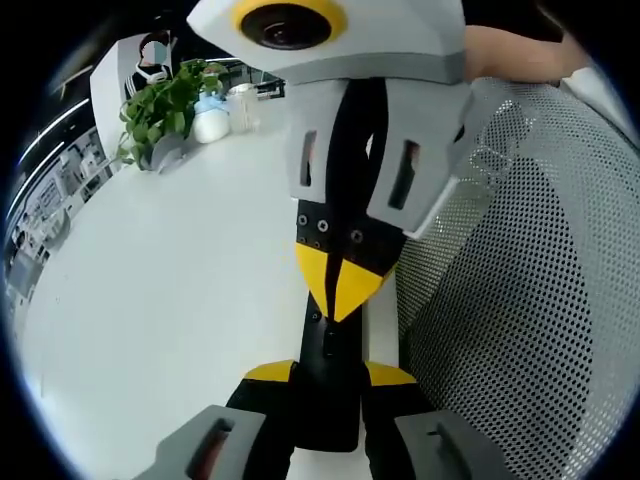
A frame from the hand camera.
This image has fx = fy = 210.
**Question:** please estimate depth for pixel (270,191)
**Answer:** 0.298 m

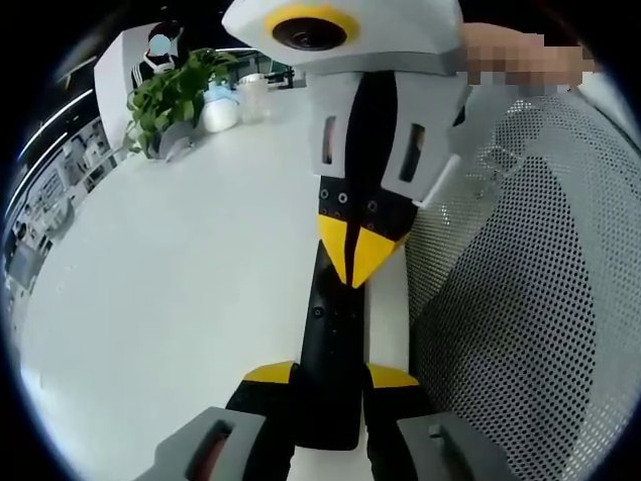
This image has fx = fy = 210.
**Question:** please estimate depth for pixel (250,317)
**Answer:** 0.169 m

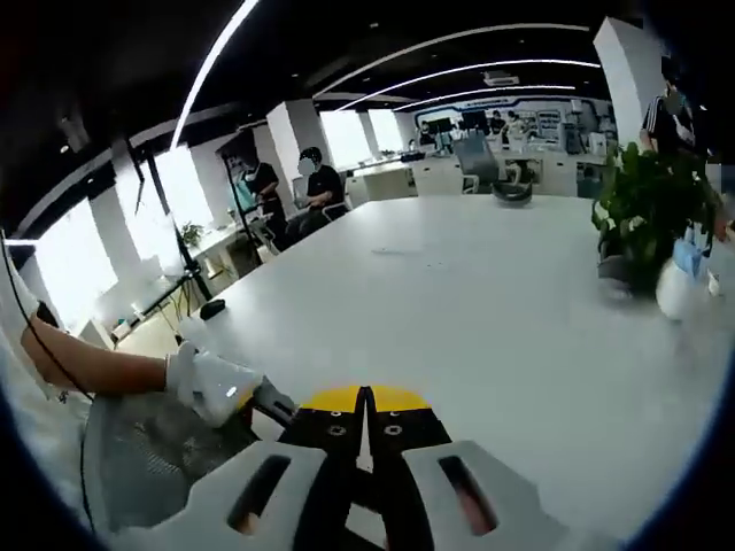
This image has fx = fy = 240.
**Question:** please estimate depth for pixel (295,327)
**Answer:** 0.503 m

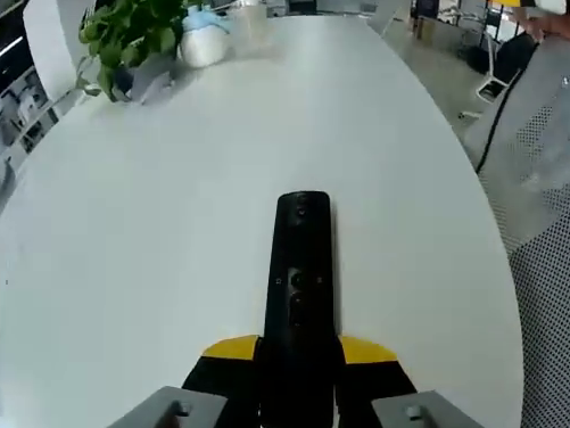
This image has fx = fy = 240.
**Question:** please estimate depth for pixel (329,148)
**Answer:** 0.214 m

